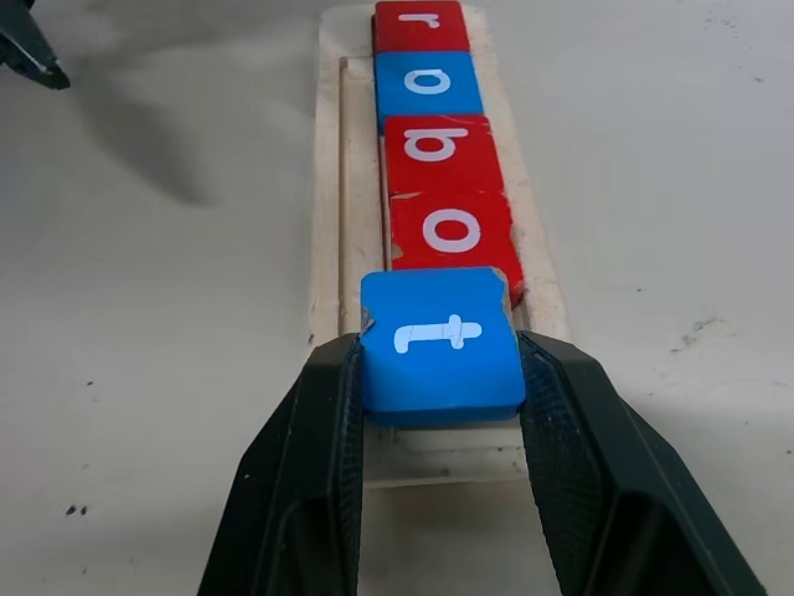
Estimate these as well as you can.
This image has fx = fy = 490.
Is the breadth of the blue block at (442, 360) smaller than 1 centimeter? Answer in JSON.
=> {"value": false}
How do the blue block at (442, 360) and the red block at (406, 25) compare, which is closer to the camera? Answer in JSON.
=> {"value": "blue block"}
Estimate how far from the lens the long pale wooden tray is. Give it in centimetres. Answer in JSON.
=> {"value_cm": 9.8}
